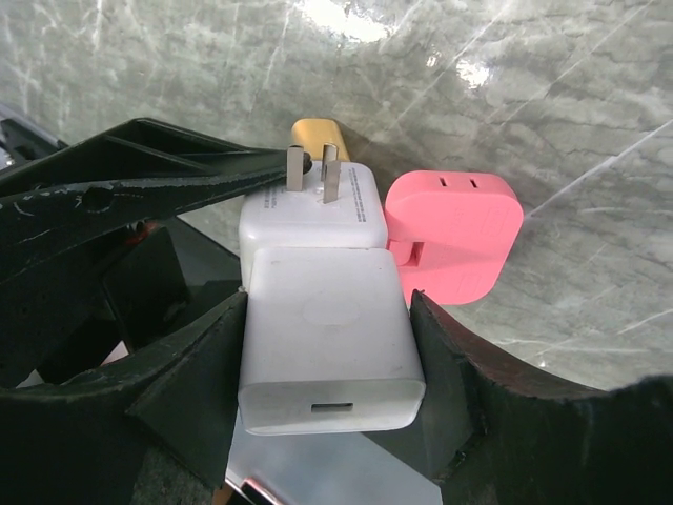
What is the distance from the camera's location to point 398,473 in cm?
40.2

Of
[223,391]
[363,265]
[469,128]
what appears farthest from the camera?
[469,128]

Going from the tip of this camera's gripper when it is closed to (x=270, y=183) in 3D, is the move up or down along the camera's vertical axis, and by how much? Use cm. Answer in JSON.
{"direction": "up", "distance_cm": 4.5}

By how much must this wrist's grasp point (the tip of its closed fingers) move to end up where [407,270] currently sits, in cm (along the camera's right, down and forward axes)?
(3.1, -1.0, 2.2)

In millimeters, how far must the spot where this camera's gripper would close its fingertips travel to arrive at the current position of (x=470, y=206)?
61

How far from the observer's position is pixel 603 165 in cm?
17.3

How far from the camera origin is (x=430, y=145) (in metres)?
0.208

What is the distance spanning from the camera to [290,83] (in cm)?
23.2

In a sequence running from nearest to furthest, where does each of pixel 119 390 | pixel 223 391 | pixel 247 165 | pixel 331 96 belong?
pixel 119 390 → pixel 223 391 → pixel 247 165 → pixel 331 96

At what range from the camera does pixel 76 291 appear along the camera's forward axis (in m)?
0.155

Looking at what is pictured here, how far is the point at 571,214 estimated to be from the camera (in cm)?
19.0

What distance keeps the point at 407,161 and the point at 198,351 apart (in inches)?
6.28

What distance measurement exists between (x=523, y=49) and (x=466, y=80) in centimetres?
2.6

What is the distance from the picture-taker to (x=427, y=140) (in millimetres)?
208

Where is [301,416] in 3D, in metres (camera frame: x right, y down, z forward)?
(-0.013, 0.049, 0.121)

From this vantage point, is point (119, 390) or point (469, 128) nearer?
point (119, 390)

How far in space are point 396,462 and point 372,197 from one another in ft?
1.047

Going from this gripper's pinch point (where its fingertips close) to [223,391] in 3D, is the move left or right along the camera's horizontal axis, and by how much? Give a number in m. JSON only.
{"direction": "left", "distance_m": 0.027}

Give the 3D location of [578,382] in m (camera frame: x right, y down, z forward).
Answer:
(0.136, 0.076, 0.237)

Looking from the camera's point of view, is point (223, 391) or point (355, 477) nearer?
point (223, 391)

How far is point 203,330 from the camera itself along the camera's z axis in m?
0.103

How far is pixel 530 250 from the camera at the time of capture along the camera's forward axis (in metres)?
0.210

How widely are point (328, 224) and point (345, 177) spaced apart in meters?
0.033

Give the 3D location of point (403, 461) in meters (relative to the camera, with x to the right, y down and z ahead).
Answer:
(0.055, 0.195, 0.380)

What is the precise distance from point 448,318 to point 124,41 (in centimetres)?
29.6

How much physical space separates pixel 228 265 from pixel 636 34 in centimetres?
30.5
